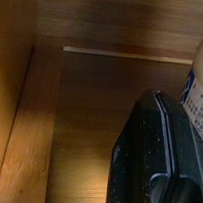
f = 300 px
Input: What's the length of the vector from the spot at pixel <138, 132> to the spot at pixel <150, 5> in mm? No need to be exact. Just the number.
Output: 178
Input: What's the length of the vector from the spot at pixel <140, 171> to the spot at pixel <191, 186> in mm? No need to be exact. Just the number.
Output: 12
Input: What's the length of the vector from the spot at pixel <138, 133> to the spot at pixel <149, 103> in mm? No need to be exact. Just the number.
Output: 15
